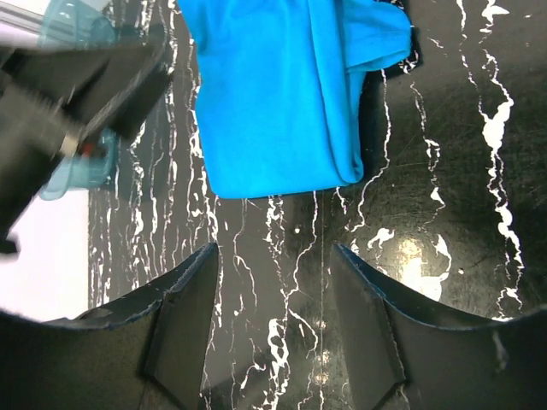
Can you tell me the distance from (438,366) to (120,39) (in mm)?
687

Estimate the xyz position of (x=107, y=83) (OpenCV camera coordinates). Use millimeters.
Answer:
(-110, -82, 216)

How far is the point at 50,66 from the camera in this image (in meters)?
0.21

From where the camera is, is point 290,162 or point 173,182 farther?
point 173,182

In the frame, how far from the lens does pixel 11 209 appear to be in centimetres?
24.3

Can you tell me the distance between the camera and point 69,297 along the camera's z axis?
0.70 meters

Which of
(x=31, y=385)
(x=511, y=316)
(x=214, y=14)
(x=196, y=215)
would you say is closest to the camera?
(x=31, y=385)

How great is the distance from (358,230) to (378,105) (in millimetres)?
96

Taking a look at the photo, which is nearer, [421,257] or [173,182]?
[421,257]

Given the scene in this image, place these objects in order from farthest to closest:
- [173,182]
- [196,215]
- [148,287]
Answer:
[173,182] > [196,215] > [148,287]

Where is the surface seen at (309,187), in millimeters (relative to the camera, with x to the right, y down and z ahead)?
(26, -17, 262)

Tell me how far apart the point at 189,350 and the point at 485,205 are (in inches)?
7.42

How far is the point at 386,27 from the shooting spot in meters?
0.23

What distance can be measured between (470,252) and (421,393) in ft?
0.56

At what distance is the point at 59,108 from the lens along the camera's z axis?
20.1 centimetres

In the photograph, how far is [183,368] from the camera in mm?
95

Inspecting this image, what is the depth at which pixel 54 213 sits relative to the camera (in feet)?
2.26

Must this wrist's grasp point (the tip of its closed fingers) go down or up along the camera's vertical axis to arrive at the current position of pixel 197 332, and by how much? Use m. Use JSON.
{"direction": "down", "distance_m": 0.022}

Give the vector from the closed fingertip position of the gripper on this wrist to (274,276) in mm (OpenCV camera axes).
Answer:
(0, 46, 173)

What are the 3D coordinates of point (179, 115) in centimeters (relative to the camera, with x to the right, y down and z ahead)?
(-12.9, -12.3, 44.3)

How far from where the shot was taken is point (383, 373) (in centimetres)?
7.8

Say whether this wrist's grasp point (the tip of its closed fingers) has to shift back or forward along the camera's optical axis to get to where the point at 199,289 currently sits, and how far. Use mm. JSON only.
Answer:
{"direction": "back", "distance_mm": 35}

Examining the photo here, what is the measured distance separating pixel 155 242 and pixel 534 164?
1.459 ft

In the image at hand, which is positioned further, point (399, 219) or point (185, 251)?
point (185, 251)

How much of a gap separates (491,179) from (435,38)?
10.2 cm

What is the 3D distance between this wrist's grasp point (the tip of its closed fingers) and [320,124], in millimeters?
127

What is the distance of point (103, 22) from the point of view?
0.59m
